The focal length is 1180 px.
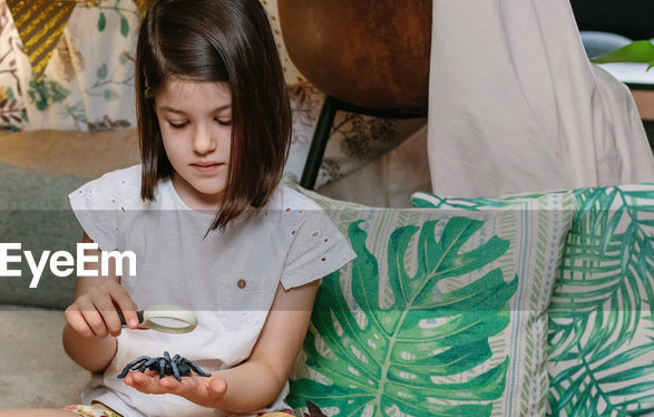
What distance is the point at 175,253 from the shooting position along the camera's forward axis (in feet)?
4.84

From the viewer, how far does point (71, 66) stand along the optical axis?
8.32 feet

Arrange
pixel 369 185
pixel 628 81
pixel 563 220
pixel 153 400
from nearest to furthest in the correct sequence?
1. pixel 153 400
2. pixel 563 220
3. pixel 369 185
4. pixel 628 81

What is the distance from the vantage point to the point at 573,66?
6.20 ft

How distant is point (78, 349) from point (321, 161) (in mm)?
939

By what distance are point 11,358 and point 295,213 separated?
2.44 ft

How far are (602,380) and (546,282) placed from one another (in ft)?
0.62

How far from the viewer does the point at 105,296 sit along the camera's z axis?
4.36 ft

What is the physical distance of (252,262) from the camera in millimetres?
1481

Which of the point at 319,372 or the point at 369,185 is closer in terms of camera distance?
the point at 319,372

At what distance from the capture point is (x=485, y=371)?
166 cm

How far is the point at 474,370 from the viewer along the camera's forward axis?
166 centimetres

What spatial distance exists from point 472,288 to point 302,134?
792 mm

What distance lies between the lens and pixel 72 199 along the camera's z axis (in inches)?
57.9

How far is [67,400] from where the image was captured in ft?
5.94

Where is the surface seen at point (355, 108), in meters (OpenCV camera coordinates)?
(0.05, -0.18, 2.15)

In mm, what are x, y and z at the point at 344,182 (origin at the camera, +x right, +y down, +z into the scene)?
(33, -50, 2319)

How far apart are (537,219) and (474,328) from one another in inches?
7.0

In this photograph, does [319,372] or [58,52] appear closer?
[319,372]

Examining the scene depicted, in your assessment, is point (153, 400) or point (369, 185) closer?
point (153, 400)

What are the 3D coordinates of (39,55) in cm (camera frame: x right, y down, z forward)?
(-51, -27, 208)

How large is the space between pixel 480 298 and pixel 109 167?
3.09 feet

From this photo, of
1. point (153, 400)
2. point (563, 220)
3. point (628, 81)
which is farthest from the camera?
point (628, 81)
